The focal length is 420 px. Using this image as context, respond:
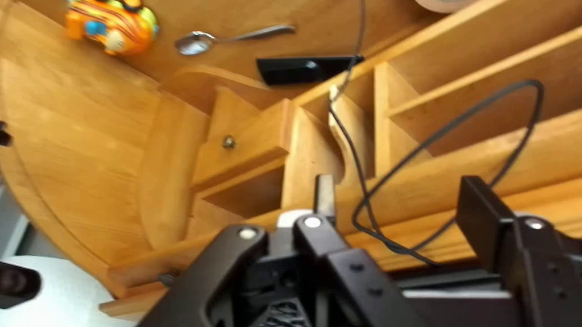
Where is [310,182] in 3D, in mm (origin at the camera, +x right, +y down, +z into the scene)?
(26, 26, 558)

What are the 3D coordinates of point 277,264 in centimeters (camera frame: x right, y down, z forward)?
(-0.4, 2.8, 11.6)

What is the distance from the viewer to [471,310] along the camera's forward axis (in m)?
0.089

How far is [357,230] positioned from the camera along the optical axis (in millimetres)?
382

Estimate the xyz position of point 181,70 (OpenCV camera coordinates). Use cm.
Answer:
(-20.1, -17.3, 78.7)

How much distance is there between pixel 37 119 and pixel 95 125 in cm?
8.5

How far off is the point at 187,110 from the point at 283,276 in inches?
30.78

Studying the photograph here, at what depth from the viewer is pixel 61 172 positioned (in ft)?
2.173

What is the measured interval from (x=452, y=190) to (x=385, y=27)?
1.361 ft

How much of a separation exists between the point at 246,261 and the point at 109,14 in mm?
645

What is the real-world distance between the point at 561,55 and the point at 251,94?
1.827 ft

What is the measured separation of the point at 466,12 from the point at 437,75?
3.50 inches

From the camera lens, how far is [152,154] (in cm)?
77.4

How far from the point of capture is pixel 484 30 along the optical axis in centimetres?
44.2

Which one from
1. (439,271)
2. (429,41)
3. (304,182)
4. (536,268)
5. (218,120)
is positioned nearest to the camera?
(536,268)

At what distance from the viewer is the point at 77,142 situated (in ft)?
2.272

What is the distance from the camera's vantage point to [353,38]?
2.239ft

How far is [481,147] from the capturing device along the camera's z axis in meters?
0.294

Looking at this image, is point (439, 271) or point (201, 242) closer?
point (439, 271)

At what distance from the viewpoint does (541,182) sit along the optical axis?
28.6 centimetres

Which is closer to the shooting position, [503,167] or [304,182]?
[503,167]

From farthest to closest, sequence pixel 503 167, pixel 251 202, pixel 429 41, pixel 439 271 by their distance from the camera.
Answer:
1. pixel 251 202
2. pixel 429 41
3. pixel 439 271
4. pixel 503 167

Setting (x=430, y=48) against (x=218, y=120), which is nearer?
(x=430, y=48)
